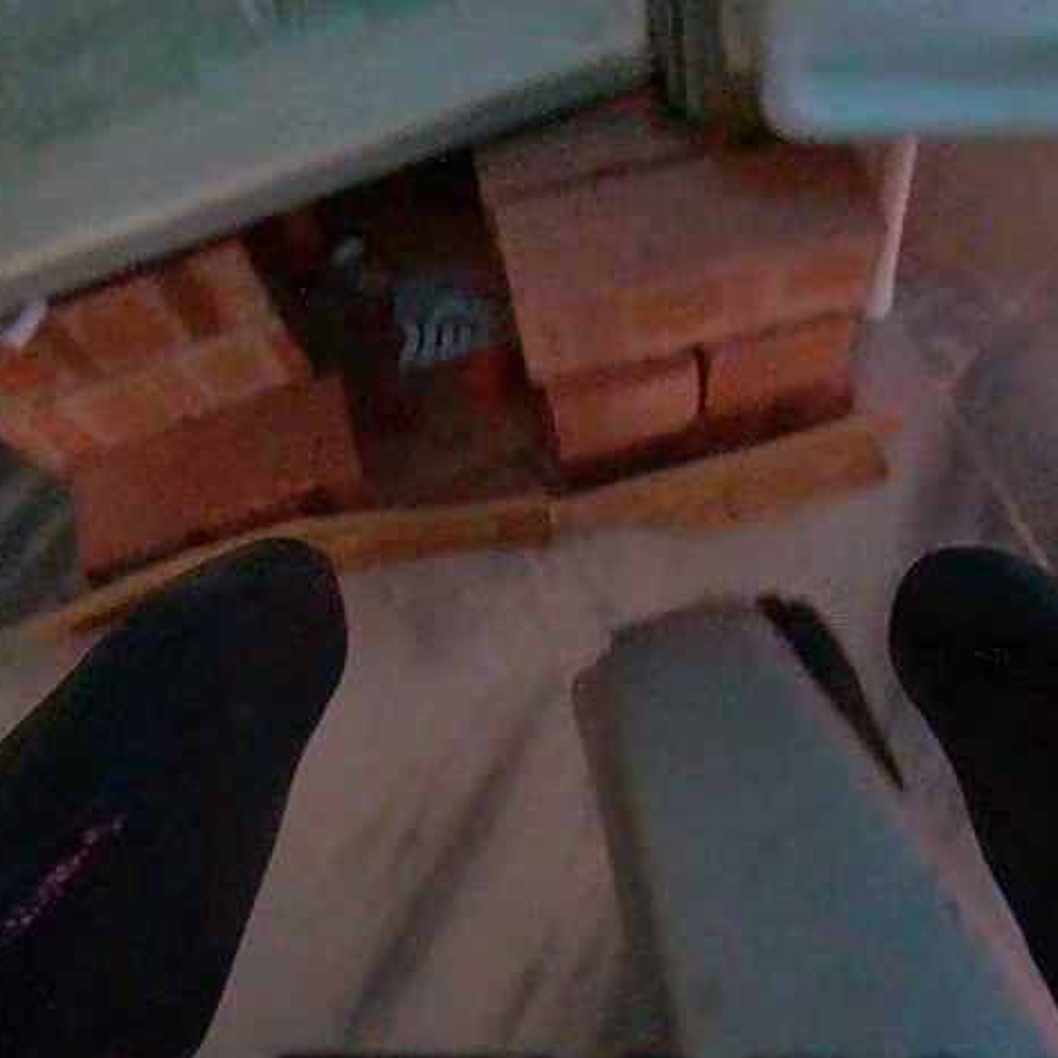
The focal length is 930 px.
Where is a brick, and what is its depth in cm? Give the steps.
Pixel: (269, 460)
Endpoints: (77, 514), (353, 438)
Span in the image = √((353 − 77)² + (514 − 438)²) = 286 px
Actual span ≈ 19.3 cm
Depth = focal length × actual span ÷ span in the image = 930 × 19.3 ÷ 286 = 62.8 cm
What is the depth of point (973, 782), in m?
0.090
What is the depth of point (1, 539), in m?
0.701
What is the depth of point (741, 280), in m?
0.487
